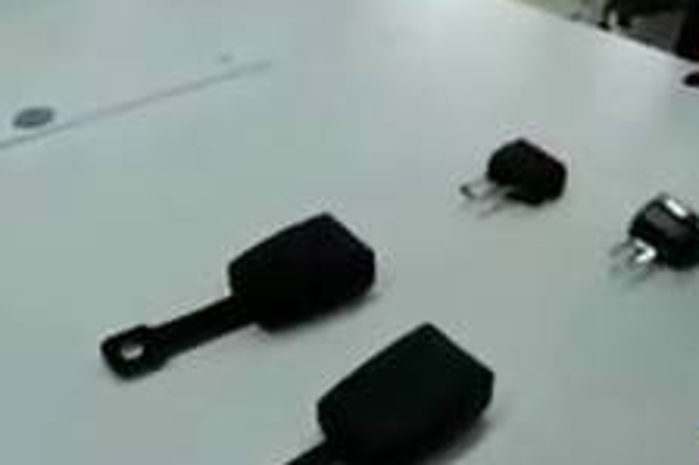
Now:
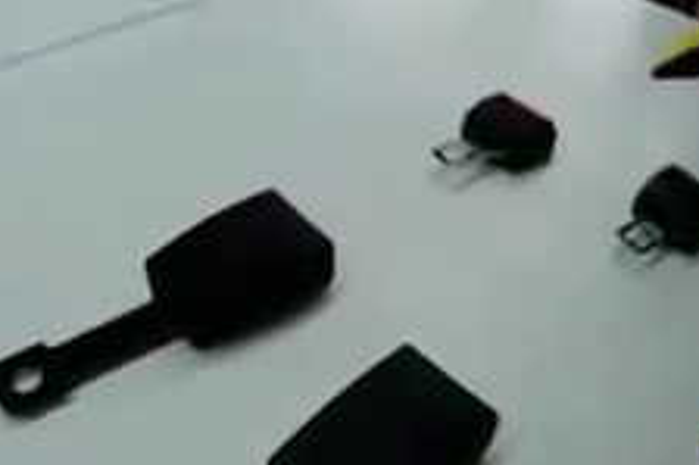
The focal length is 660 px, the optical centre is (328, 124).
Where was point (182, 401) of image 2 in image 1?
[253, 367]
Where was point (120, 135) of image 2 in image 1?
[201, 173]
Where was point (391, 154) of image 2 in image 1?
[427, 189]
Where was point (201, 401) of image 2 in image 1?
[268, 367]
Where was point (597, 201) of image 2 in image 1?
[598, 226]
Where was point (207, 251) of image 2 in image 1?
[275, 259]
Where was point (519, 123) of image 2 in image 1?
[535, 164]
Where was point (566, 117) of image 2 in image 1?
[575, 159]
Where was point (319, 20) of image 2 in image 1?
[370, 79]
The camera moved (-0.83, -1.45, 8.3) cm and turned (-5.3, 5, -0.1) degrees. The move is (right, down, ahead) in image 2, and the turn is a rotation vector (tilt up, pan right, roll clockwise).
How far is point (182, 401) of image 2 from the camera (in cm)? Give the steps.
Match in image 1: (253, 367)
Lens distortion: too large to triangulate
Depth by eye ~ 23.7 cm
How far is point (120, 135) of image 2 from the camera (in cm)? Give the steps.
Match in image 1: (201, 173)
Lens distortion: too large to triangulate
Depth by eye ~ 38.5 cm
